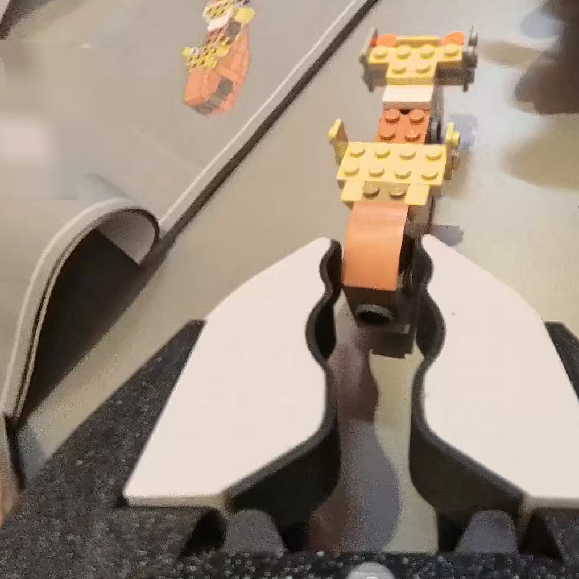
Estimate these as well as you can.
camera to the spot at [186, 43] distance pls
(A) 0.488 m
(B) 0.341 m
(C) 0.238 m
(C)
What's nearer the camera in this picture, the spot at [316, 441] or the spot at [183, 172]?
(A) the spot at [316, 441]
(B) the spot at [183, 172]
(A)
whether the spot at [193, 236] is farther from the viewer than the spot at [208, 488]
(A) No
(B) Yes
(B)
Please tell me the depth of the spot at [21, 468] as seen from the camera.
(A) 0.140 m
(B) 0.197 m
(B)
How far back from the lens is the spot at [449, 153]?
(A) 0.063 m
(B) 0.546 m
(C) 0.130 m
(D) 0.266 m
(C)
